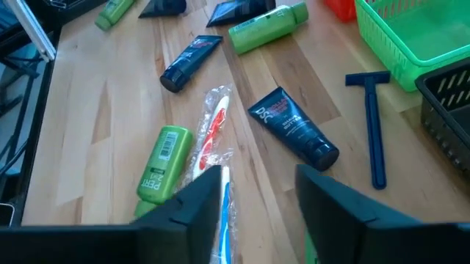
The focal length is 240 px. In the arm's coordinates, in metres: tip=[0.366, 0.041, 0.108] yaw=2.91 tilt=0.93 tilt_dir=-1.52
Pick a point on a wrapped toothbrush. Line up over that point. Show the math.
Wrapped toothbrush: at (208, 139)
Where the gripper would land: (299, 216)
Error right in the picture ≈ -0.081 m
Error up in the picture ≈ 0.079 m
Picture right, in the arm's axes = (cos(yaw), sin(yaw)) = (cos(2.91), sin(2.91)) = (-0.973, 0.230)
Picture up, in the arm's axes = (-sin(yaw), cos(yaw)) = (-0.230, -0.973)
Move = error right · picture right + error up · picture up = -0.081 · (-0.973, 0.230) + 0.079 · (-0.230, -0.973) = (0.061, -0.095) m
Target = tip + move = (0.366, 0.041) + (0.061, -0.095) = (0.427, -0.054) m
Distance to move = √(0.061² + (-0.095)²) = 0.113 m
Lined up to begin with (within 0.02 m)? 0.113 ≥ 0.02, so no
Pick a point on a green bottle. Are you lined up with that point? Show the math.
Green bottle: at (163, 163)
Where the gripper would land: (299, 216)
Error right in the picture ≈ -0.122 m
Error up in the picture ≈ 0.054 m
Picture right, in the arm's axes = (cos(yaw), sin(yaw)) = (cos(2.91), sin(2.91)) = (-0.973, 0.230)
Picture up, in the arm's axes = (-sin(yaw), cos(yaw)) = (-0.230, -0.973)
Move = error right · picture right + error up · picture up = -0.122 · (-0.973, 0.230) + 0.054 · (-0.230, -0.973) = (0.106, -0.081) m
Target = tip + move = (0.366, 0.041) + (0.106, -0.081) = (0.472, -0.040) m
Distance to move = √(0.106² + (-0.081)²) = 0.133 m
Lined up (within 0.02 m)? 0.133 ≥ 0.02, so no
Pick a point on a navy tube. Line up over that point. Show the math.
Navy tube: at (294, 126)
Where the gripper would land: (299, 216)
Error right in the picture ≈ 0.009 m, after correcting for the viewing angle (in raw pixels, the point is left of the landing spot)
Error up in the picture ≈ 0.072 m
Picture right, in the arm's axes = (cos(yaw), sin(yaw)) = (cos(2.91), sin(2.91)) = (-0.973, 0.230)
Picture up, in the arm's axes = (-sin(yaw), cos(yaw)) = (-0.230, -0.973)
Move = error right · picture right + error up · picture up = 0.009 · (-0.973, 0.230) + 0.072 · (-0.230, -0.973) = (-0.025, -0.068) m
Target = tip + move = (0.366, 0.041) + (-0.025, -0.068) = (0.341, -0.027) m
Distance to move = √((-0.025)² + (-0.068)²) = 0.072 m
Lined up to begin with (within 0.02 m)? 0.072 ≥ 0.02, so no
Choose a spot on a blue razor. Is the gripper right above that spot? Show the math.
Blue razor: at (373, 125)
Where the gripper would land: (299, 216)
Error right in the picture ≈ 0.072 m
Error up in the picture ≈ 0.067 m
Picture right, in the arm's axes = (cos(yaw), sin(yaw)) = (cos(2.91), sin(2.91)) = (-0.973, 0.230)
Picture up, in the arm's axes = (-sin(yaw), cos(yaw)) = (-0.230, -0.973)
Move = error right · picture right + error up · picture up = 0.072 · (-0.973, 0.230) + 0.067 · (-0.230, -0.973) = (-0.085, -0.049) m
Target = tip + move = (0.366, 0.041) + (-0.085, -0.049) = (0.281, -0.008) m
Distance to move = √((-0.085)² + (-0.049)²) = 0.098 m
Lined up (within 0.02 m)? 0.098 ≥ 0.02, so no
